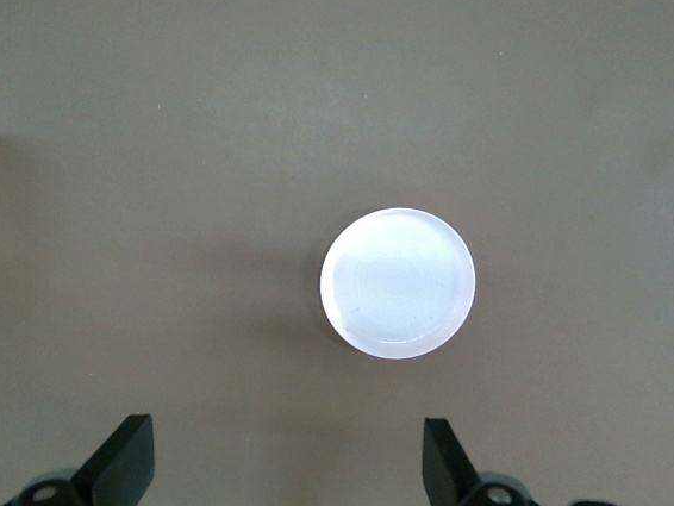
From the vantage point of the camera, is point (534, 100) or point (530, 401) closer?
point (534, 100)

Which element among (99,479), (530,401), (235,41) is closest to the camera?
(99,479)

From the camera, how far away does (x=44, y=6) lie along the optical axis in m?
0.514

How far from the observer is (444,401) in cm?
59.6

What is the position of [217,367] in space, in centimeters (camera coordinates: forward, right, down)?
(58.4, -15.4, 14.7)

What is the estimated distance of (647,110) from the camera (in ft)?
1.784

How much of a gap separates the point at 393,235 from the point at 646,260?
0.313 m

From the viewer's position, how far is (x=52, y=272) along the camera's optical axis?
56.1 centimetres

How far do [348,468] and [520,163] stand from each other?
1.464 feet

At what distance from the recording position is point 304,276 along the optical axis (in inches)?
22.37

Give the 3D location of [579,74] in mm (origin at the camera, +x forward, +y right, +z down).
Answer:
(536, 278, -205)

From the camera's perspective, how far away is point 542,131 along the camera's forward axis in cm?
54.6

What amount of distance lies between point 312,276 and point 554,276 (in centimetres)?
29.8

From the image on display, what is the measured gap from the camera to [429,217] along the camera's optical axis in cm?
54.7

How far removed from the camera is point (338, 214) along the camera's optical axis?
557 mm

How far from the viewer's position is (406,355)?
572 mm

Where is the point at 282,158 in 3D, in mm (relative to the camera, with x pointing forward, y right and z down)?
(545, -64, -111)

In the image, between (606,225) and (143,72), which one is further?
(606,225)

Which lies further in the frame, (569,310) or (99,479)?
(569,310)

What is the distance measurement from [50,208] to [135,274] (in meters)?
0.128

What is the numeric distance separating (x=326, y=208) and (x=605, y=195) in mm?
334

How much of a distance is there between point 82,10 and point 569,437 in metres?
0.796

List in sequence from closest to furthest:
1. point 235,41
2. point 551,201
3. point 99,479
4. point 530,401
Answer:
point 99,479
point 235,41
point 551,201
point 530,401
